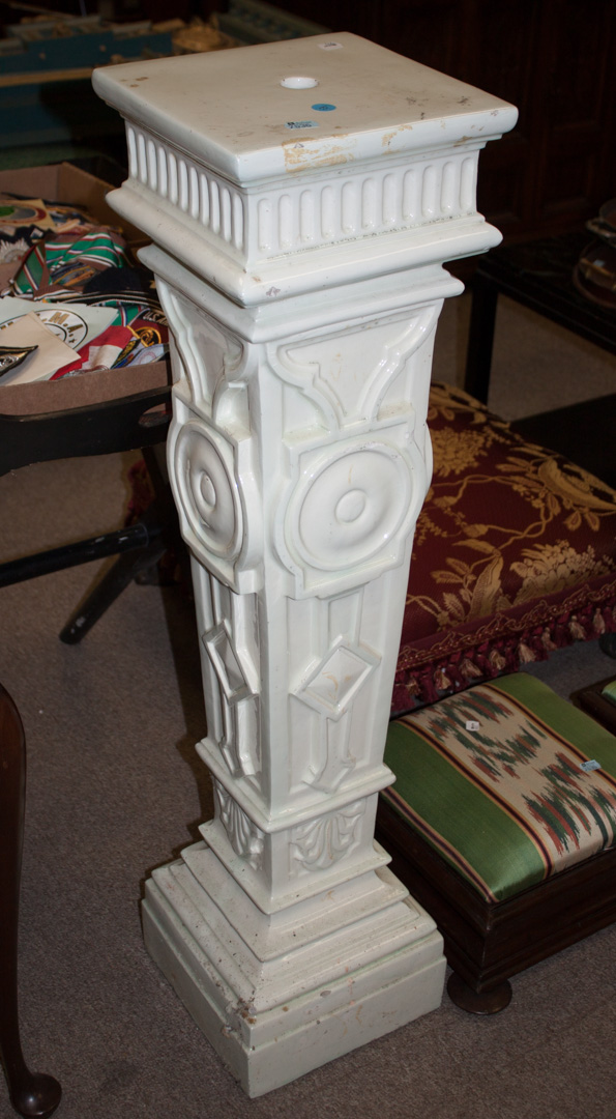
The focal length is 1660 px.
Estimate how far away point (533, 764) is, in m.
2.136
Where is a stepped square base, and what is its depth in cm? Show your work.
Pixel: (302, 974)
Endpoints: (148, 949), (441, 992)
Apparent size = √((441 - 148)² + (992 - 949)²) = 296 px
Real size ≈ 34.9 cm
Depth = focal length · real size / apparent size = 1660 · 34.9 / 296 = 195.7 cm
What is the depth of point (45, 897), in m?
2.250
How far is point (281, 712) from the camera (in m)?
1.759
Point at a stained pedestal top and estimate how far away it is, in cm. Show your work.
Pixel: (301, 107)
Endpoints: (96, 89), (516, 110)
Apparent size = √((516 - 96)² + (110 - 89)²) = 421 px
Real size ≈ 38.1 cm
Depth = focal length · real size / apparent size = 1660 · 38.1 / 421 = 150.2 cm
